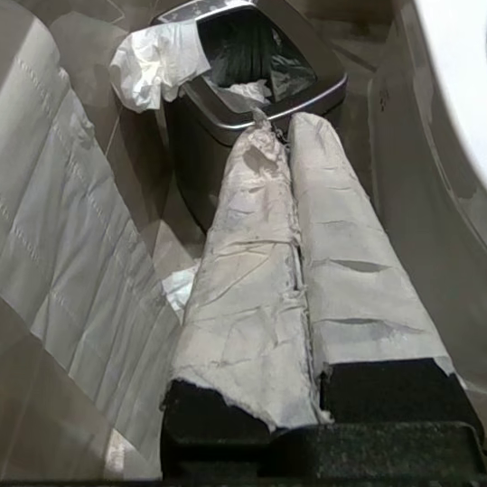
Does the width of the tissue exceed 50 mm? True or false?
true
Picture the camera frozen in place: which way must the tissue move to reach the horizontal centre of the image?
right
